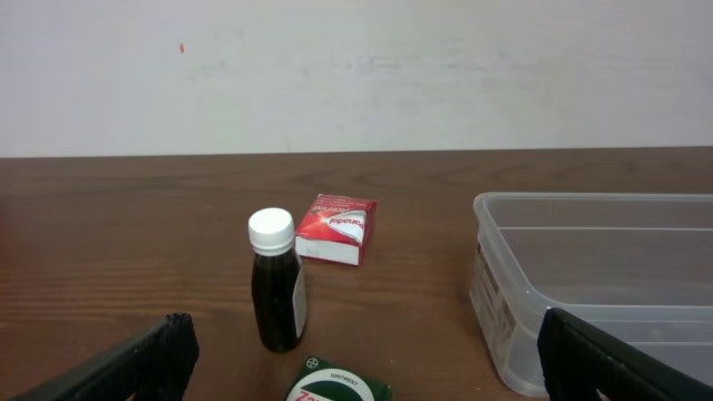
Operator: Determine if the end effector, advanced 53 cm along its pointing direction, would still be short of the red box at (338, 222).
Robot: no
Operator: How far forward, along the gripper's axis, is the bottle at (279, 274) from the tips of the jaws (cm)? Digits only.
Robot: 13.1
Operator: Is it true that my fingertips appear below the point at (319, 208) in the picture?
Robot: yes
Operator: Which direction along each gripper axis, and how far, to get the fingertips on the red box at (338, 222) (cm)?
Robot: left 2.3, down 11.3, forward 25.8
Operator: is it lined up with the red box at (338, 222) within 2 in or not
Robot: no
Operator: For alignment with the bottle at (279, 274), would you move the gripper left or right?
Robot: left
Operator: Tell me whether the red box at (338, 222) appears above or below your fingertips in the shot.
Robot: above
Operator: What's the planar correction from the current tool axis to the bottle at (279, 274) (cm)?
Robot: left 5.5, down 8.3
